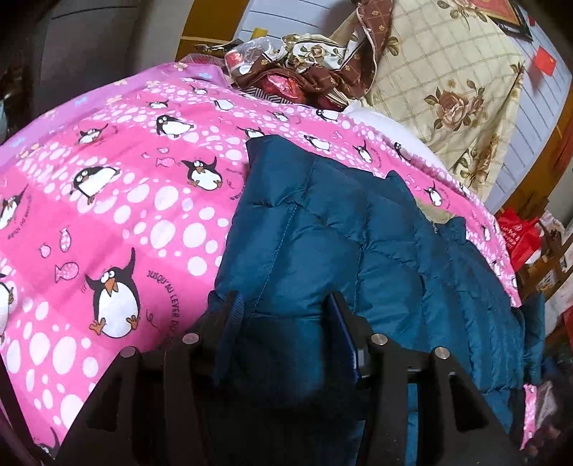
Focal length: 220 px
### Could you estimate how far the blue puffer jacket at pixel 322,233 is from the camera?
138 mm

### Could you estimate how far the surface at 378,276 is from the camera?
136 mm

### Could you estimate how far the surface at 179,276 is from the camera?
130 mm

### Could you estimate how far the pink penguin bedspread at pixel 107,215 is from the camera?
123 mm

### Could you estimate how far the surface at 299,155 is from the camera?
176 mm

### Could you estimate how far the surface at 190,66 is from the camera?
472 mm

